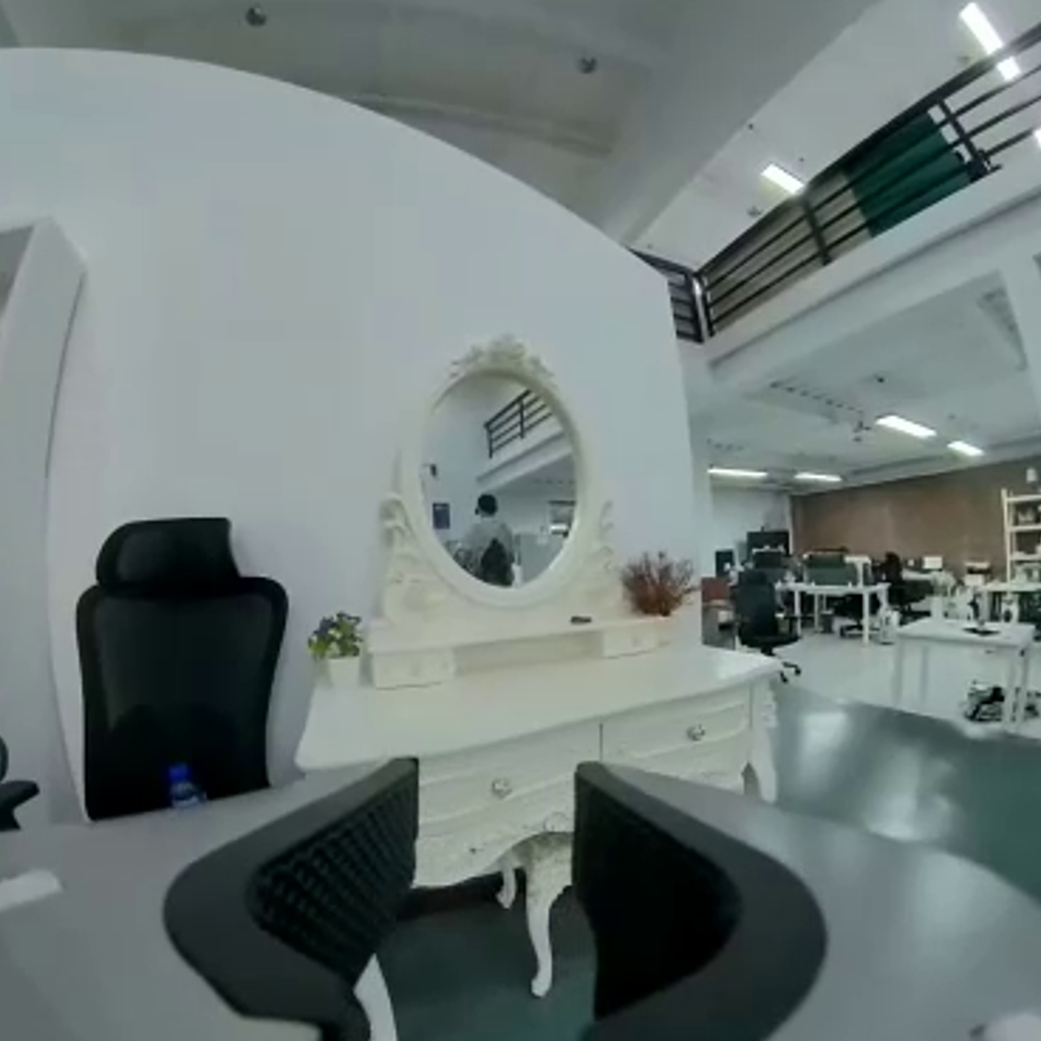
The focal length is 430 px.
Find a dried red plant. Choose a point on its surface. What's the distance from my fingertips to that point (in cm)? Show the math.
Where the fingertips would meet: pixel (480, 759), depth ≈ 10.7 cm
Dried red plant: pixel (657, 581), depth ≈ 111.9 cm
Ahead = object depth − fingertip depth = 111.9 − 10.7 = 101.2 cm
Right of the fingertips ≈ 41.4 cm
Down from the fingertips ≈ 0.8 cm
Distance = √(ahead² + right² + down²) = √(101.2² + 41.4² + 0.8²) = 109.3 cm
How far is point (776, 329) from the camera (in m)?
2.57
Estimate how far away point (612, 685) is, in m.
0.82
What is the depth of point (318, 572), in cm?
92.0
